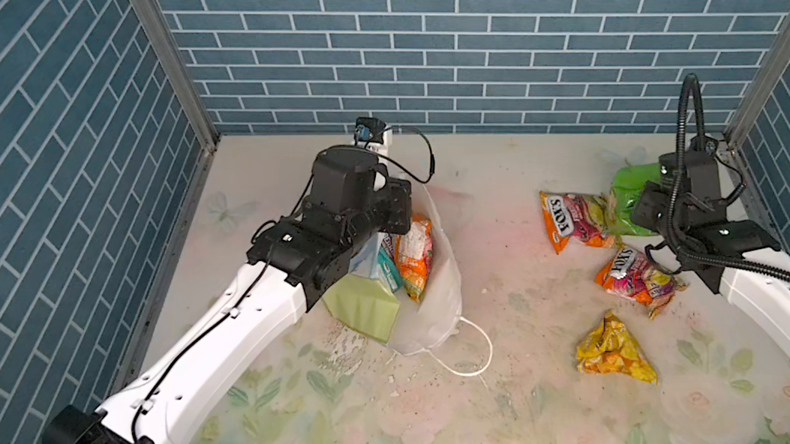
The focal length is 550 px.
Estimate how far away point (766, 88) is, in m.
1.169
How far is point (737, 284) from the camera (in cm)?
57.4
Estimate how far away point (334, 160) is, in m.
0.580
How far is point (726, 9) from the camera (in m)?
1.042
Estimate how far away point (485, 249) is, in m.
1.050
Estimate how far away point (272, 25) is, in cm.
107.0
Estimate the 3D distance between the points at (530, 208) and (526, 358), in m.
0.317
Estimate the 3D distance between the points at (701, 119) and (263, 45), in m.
0.825
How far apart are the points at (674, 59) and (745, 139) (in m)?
0.296
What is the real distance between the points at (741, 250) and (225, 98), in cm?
105.5
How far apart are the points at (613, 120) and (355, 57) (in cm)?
59.1
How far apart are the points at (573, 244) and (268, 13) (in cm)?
72.9
